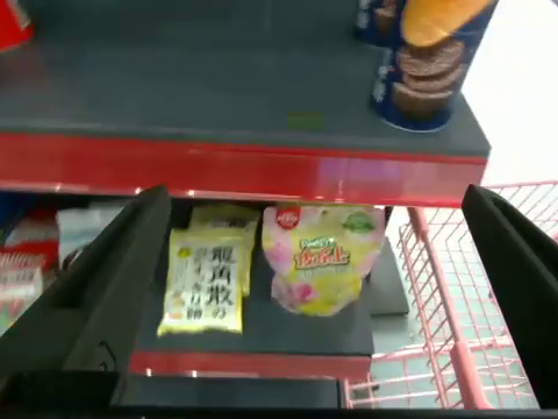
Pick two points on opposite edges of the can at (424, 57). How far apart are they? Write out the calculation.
True size: about 5.2 cm
Opposite edges: (389, 47), (467, 70)
Size in pixels = sqrt((467 - 389)^2 + (70 - 47)^2) = 81 px
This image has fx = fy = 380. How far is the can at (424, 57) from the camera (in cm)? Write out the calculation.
Depth = focal length * true size / size in pixels = 380 * 5.2 / 81 = 24.4 cm
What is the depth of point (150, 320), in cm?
60.9
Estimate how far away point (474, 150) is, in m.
0.265
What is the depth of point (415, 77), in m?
0.250
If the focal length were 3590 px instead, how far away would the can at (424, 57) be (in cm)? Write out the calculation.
Depth = focal length * true size / size in pixels = 3590 * 5.2 / 81 = 230.5 cm
